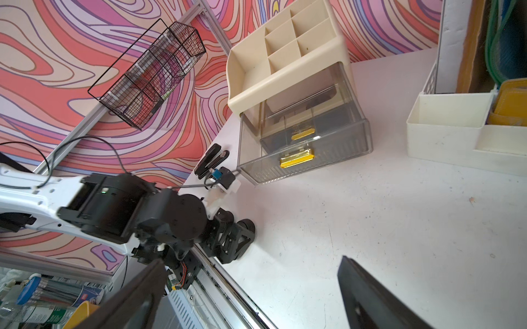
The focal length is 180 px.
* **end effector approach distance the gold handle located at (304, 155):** 6.8in
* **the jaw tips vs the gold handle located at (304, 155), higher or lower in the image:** lower
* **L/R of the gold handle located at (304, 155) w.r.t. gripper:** right
